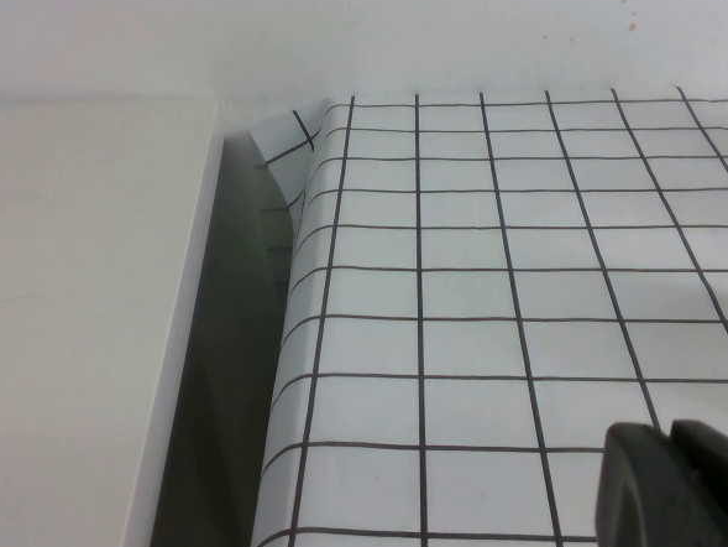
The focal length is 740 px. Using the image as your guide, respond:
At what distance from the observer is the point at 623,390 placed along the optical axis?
32.8 cm

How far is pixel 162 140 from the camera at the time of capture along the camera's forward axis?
1.749 ft

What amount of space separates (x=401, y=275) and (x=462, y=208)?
74 millimetres

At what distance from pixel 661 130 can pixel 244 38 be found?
296 millimetres

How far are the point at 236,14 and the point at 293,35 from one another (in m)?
0.041

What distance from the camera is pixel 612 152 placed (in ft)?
1.607

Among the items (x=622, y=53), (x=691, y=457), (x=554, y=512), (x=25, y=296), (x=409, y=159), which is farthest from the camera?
(x=622, y=53)

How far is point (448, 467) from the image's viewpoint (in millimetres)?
299

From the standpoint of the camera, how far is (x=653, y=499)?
8.6 centimetres

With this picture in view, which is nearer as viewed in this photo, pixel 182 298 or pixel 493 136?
pixel 182 298

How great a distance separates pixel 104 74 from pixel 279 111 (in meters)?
0.129

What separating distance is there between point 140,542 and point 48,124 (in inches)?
14.33

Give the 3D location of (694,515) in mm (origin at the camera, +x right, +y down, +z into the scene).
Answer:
(36, 27, 83)

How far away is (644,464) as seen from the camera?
95mm

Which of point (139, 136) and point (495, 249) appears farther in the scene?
point (139, 136)

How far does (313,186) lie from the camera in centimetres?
48.7

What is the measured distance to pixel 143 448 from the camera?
1.052 feet

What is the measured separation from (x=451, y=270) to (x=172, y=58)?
0.924ft

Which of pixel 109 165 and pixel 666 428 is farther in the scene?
pixel 109 165

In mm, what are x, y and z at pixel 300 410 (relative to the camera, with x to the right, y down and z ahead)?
(-28, 60, 326)

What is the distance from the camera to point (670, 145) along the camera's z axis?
49.4 cm

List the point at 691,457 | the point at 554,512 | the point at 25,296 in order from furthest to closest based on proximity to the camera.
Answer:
1. the point at 25,296
2. the point at 554,512
3. the point at 691,457

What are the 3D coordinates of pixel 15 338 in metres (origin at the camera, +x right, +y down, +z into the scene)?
(-0.174, 0.033, 0.377)
